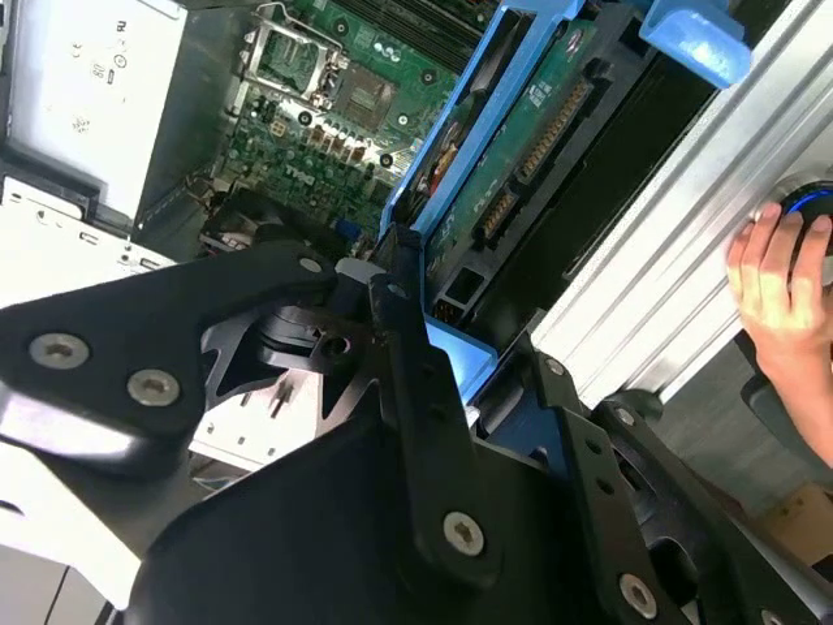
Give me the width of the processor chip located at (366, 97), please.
Approximately 1.6 inches.
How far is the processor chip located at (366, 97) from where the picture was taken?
It's about 16.2 inches away.
